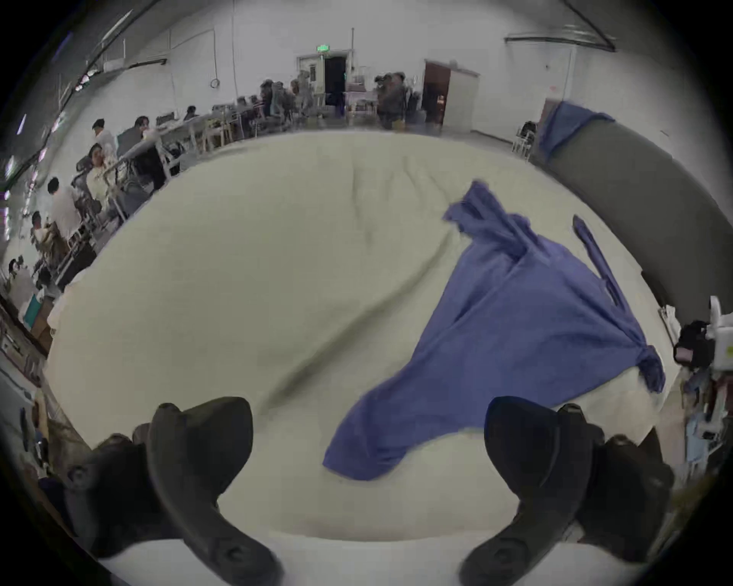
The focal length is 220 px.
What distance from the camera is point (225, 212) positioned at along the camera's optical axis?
0.38m

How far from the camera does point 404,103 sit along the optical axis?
285.1 centimetres

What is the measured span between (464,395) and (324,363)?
5.49 inches

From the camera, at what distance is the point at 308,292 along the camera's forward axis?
25.5 centimetres

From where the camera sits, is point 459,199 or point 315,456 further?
point 459,199

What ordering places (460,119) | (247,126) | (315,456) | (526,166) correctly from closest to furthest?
(315,456) → (526,166) → (247,126) → (460,119)

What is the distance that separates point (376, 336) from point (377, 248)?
0.14 metres

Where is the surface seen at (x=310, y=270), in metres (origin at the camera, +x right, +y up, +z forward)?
(-0.074, 0.030, 0.277)

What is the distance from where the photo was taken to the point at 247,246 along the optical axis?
30.7 cm

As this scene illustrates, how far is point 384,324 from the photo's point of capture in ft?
0.76

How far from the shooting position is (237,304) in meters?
0.24

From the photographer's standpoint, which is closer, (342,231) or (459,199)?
(342,231)

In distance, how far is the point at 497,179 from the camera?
1.916 ft

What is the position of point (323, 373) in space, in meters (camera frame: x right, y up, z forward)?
(-0.041, -0.076, 0.196)

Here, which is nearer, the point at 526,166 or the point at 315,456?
the point at 315,456

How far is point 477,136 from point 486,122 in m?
0.89

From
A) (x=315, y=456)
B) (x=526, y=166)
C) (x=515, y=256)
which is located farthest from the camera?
(x=526, y=166)

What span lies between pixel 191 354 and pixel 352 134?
1.05 meters

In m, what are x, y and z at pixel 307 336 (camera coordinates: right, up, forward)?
(-0.062, -0.045, 0.218)

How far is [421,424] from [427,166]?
2.166 feet

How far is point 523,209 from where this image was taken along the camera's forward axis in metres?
0.46

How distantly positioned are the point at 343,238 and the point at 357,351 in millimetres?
181

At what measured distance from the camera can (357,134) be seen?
86.8 centimetres
